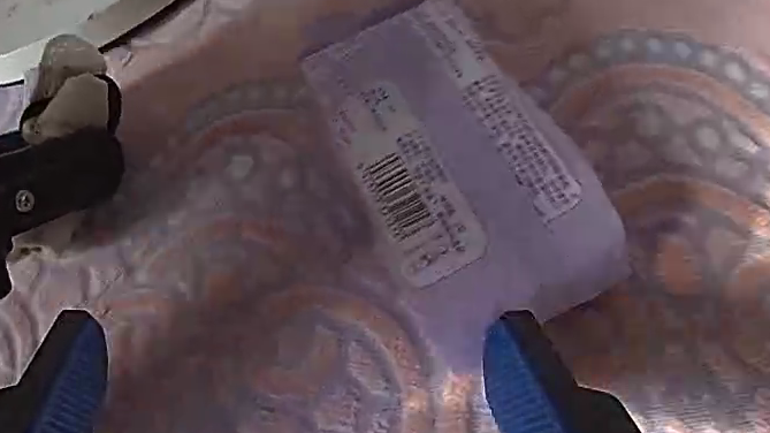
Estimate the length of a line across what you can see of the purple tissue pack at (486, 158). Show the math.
True size ≈ 4.1 cm
Endpoints: (371, 223), (553, 121)
Size in pixels = √((553 - 371)² + (223 - 121)²) = 209 px
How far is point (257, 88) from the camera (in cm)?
19.9
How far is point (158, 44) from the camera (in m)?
0.231
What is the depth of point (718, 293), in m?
0.116
